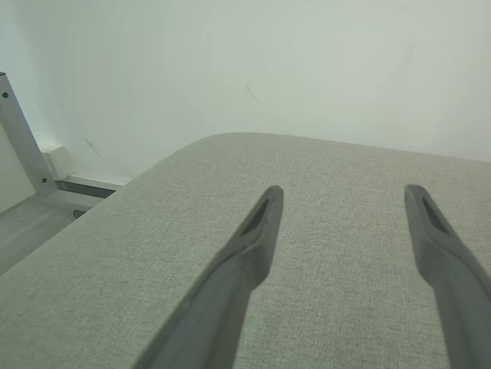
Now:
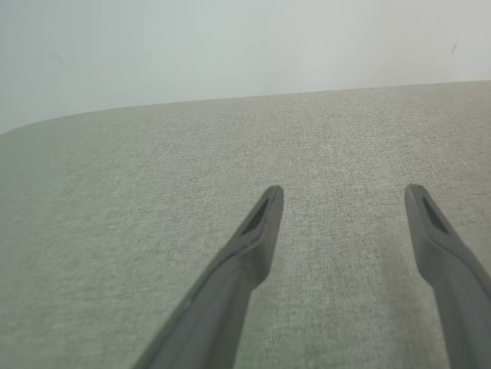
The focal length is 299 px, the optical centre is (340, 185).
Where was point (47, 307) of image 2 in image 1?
[302, 237]
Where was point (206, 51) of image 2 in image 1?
[345, 106]
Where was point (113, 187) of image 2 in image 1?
[316, 189]
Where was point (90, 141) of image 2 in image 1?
[288, 157]
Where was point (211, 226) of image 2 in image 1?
[375, 222]
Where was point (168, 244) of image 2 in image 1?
[355, 224]
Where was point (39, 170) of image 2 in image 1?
[265, 168]
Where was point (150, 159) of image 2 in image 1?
[331, 177]
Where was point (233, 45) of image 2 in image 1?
[365, 105]
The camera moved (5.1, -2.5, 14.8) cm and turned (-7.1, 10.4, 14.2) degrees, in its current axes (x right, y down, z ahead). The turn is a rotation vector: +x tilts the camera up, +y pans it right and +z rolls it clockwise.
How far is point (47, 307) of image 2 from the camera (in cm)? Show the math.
Same point in image 1: (302, 237)
Lens distortion: too large to triangulate
Estimated depth: about 12.1 cm
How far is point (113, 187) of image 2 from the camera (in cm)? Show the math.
Same point in image 1: (316, 189)
Lens distortion: too large to triangulate
Estimated depth: about 18.4 cm
